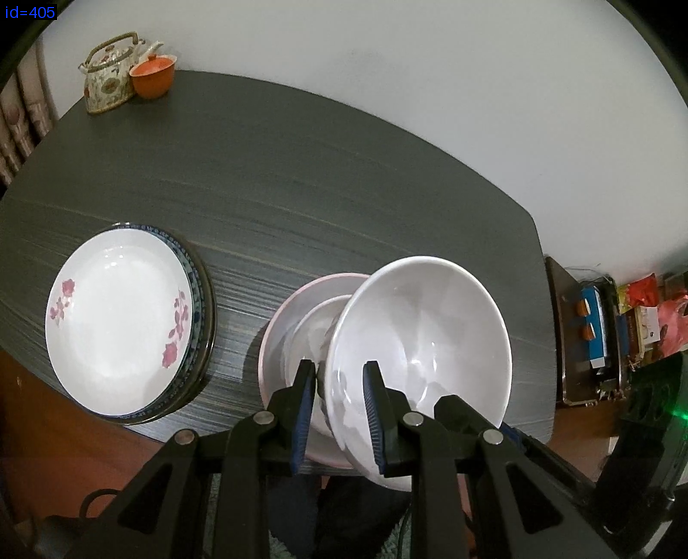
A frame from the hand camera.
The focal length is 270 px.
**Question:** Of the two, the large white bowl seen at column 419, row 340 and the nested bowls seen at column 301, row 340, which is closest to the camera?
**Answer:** large white bowl

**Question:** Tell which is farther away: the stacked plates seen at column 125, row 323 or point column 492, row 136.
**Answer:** point column 492, row 136

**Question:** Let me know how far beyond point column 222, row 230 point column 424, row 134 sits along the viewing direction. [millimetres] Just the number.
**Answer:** 219

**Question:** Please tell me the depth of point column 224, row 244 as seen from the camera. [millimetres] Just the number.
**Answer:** 237

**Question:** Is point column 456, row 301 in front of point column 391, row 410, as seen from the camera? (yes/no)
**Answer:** no

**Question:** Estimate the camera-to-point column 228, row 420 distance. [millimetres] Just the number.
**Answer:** 182

